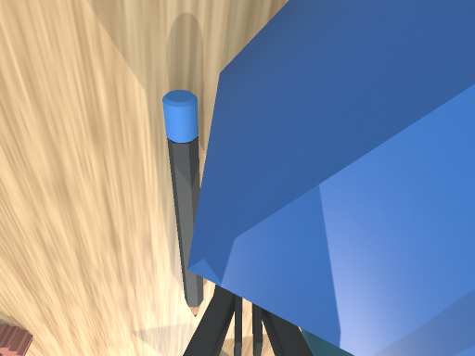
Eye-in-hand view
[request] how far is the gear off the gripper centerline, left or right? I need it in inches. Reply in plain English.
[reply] That's 6 in to the left.
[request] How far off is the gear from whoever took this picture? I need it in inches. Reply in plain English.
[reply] The gear sits about 8 in away.
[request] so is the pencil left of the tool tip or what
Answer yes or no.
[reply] yes
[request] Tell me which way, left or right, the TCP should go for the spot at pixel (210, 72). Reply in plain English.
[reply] Hmm, left.
